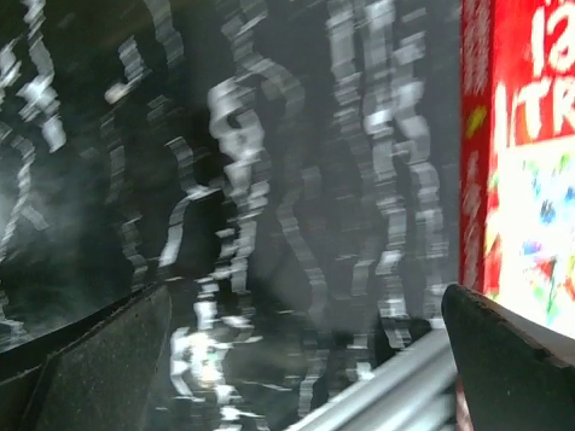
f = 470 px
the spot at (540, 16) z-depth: 140 millimeters
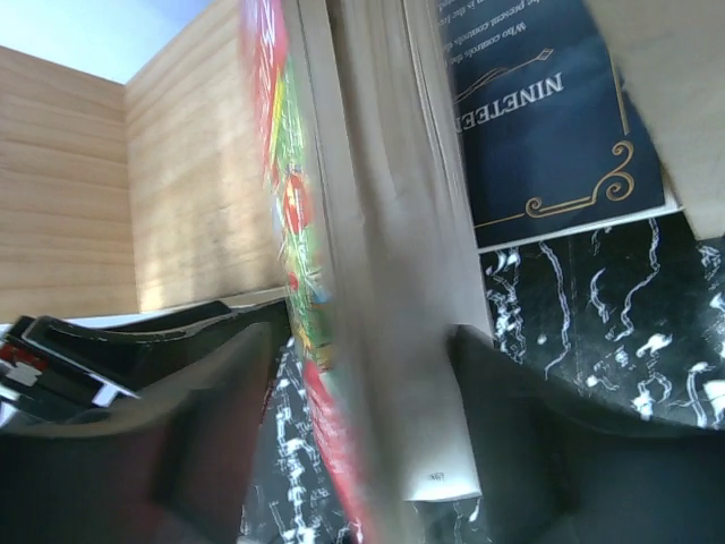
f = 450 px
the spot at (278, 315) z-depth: 228 millimeters
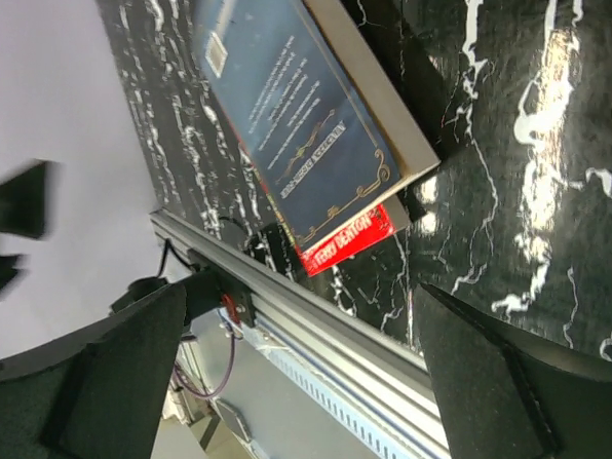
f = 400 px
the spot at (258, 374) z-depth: 651 millimeters
